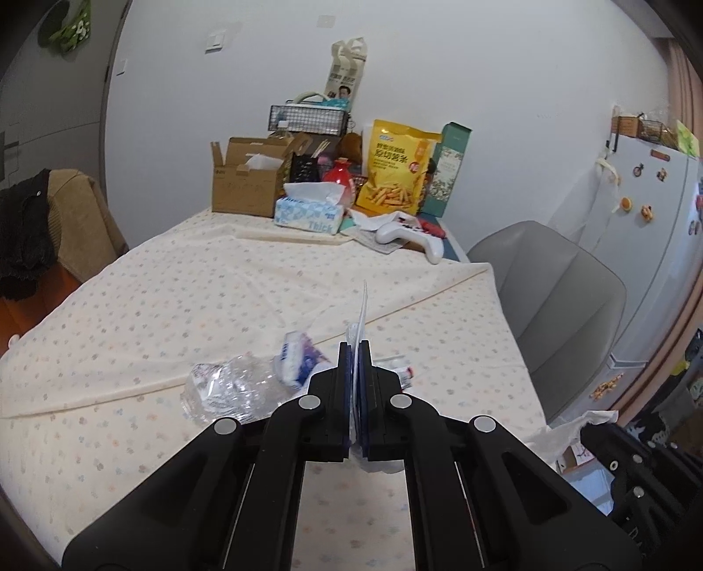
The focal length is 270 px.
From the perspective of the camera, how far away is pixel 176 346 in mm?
247

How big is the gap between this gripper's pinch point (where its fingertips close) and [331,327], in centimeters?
19.2

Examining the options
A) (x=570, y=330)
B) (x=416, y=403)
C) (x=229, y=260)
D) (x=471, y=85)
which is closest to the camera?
(x=416, y=403)

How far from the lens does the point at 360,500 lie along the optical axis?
0.162m

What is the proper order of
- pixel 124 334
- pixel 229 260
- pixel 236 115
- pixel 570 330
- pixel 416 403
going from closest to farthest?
pixel 416 403 → pixel 124 334 → pixel 229 260 → pixel 570 330 → pixel 236 115

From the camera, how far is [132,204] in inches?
43.10

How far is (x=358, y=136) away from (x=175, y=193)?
0.878 metres

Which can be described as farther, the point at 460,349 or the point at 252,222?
the point at 252,222

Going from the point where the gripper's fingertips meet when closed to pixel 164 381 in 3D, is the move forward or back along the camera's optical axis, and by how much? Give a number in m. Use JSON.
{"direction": "forward", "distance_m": 0.070}

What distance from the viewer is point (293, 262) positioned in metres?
0.447

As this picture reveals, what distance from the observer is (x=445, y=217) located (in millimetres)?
1002

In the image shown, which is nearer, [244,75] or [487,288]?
[487,288]

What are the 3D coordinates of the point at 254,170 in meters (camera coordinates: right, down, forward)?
(-0.214, -0.248, 0.539)

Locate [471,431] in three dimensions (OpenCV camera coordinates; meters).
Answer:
(0.033, 0.042, 0.061)

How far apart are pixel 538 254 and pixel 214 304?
2.390 feet

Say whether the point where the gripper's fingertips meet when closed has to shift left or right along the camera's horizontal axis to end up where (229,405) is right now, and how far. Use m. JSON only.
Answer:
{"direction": "left", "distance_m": 0.104}

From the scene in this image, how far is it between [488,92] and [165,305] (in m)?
1.149

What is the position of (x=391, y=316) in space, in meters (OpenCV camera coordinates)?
(0.057, 0.049, 0.379)

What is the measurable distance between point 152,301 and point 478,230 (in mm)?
1095

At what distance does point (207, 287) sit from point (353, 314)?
209mm

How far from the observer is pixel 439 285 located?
45.1 cm

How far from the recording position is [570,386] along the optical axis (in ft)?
1.286

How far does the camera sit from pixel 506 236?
0.643 meters

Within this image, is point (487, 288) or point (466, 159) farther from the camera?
point (466, 159)

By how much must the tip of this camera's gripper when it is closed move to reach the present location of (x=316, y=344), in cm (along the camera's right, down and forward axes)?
(-4.0, 3.8, 17.5)

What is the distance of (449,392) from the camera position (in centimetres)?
27.6

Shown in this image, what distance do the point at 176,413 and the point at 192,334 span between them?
0.103 metres
